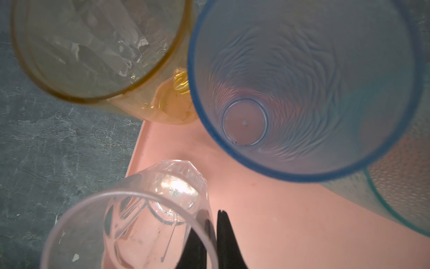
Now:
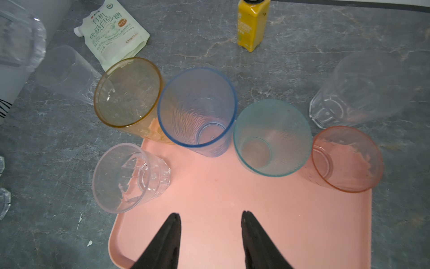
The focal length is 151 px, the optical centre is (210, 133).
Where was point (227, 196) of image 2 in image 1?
[267, 207]
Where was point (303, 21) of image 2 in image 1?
out of view
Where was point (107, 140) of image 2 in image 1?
[87, 113]
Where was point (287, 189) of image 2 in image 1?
[353, 204]
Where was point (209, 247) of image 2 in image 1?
out of view
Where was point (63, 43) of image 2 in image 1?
out of view
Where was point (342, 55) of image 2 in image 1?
out of view
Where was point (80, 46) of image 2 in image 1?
out of view
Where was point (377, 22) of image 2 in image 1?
out of view
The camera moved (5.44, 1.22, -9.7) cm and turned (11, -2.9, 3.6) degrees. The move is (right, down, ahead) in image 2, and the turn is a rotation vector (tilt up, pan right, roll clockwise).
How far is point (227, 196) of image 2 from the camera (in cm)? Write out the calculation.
Match in image 1: (267, 207)
Lens distortion: small, but non-square pixels can throw off triangulation
Depth ~ 25.6 cm
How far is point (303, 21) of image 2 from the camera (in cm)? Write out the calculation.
Match in image 1: out of view, so can't triangulate
Depth ~ 32.4 cm
